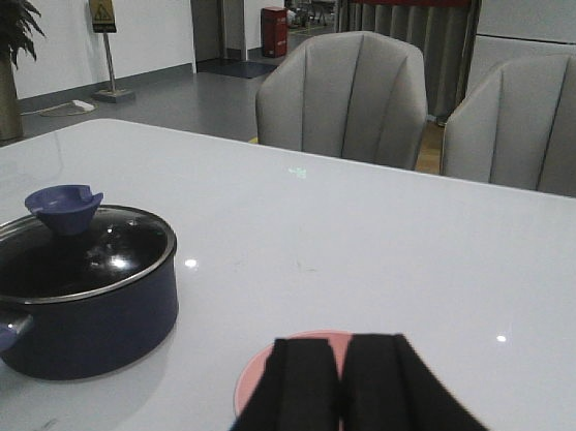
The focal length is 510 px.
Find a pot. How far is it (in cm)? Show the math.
Pixel: (88, 291)
Endpoints: (88, 189), (88, 376)
Span in the image = 376 - 189 = 187 px
Real span: about 16.3 cm
Depth = focal length * real span / span in the image = 510 * 16.3 / 187 = 44.5 cm
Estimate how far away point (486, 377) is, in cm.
46.4
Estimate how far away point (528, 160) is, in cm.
114.1
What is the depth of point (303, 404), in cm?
8.9
